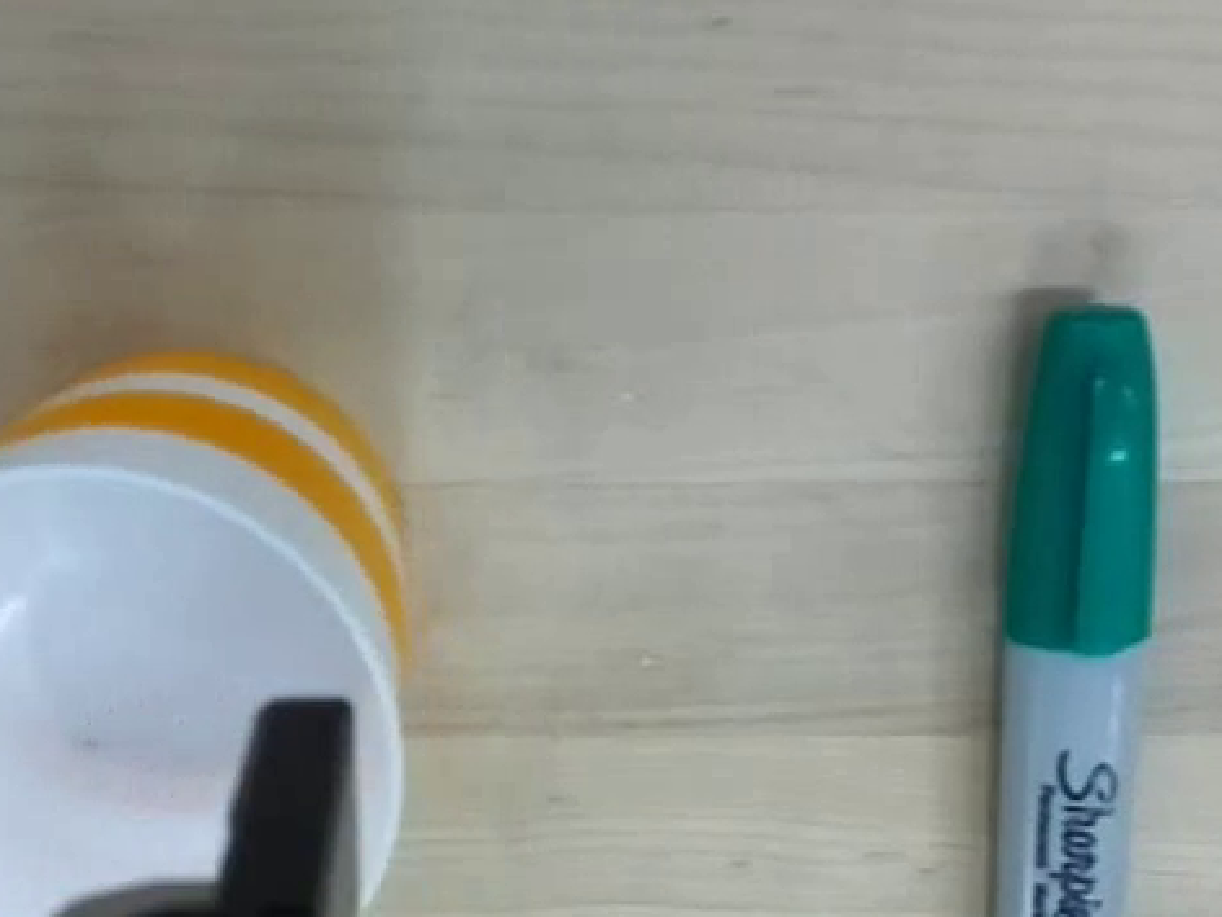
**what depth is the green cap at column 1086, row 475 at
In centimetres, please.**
~28.3 cm

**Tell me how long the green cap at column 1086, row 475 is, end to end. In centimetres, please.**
~5.2 cm

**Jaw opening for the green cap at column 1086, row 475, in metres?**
~0.021 m

